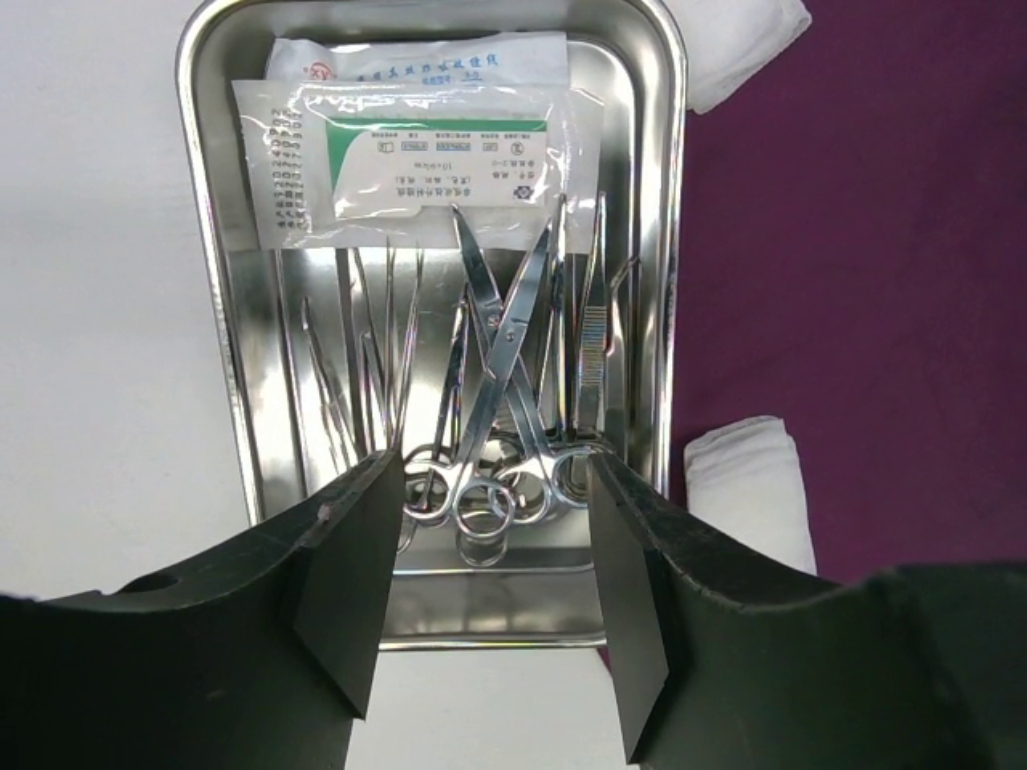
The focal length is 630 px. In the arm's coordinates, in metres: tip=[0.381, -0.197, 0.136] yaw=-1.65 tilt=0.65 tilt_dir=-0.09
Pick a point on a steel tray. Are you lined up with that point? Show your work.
Steel tray: at (482, 607)
Going straight down, the gripper lands at: (500, 371)
Gap right in the image ≈ -0.009 m
Gap up in the image ≈ -0.104 m
Image right, in the arm's axes = (cos(yaw), sin(yaw)) = (cos(-1.65), sin(-1.65)) = (-0.079, -0.997)
Image up, in the arm's axes = (-sin(yaw), cos(yaw)) = (0.997, -0.079)
Move = gap right * image right + gap up * image up = -0.009 * (-0.079, -0.997) + (-0.104) * (0.997, -0.079) = (-0.103, 0.017) m
New position = tip + move = (0.381, -0.197) + (-0.103, 0.017) = (0.278, -0.180) m
Length of the move = sqrt((-0.103)^2 + 0.017^2) = 0.104 m
Lined up (within 0.02 m)? 0.104 >= 0.02, so no
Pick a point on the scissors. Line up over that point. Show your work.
Scissors: at (511, 345)
Going straight down, the gripper lands at: (500, 371)
Gap right in the image ≈ 0.004 m
Gap up in the image ≈ 0.010 m
Image right, in the arm's axes = (cos(yaw), sin(yaw)) = (cos(-1.65), sin(-1.65)) = (-0.079, -0.997)
Image up, in the arm's axes = (-sin(yaw), cos(yaw)) = (0.997, -0.079)
Move = gap right * image right + gap up * image up = 0.004 * (-0.079, -0.997) + 0.010 * (0.997, -0.079) = (0.010, -0.005) m
New position = tip + move = (0.381, -0.197) + (0.010, -0.005) = (0.391, -0.202) m
Length of the move = sqrt(0.010^2 + (-0.005)^2) = 0.011 m
Lined up before moving (within 0.02 m)? 0.011 < 0.02, so yes
